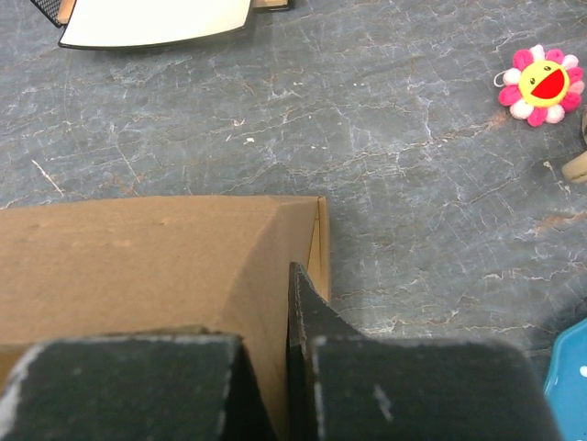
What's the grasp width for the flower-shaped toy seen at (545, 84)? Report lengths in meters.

0.065 m

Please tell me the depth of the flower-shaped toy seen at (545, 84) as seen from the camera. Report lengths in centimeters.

29.9 cm

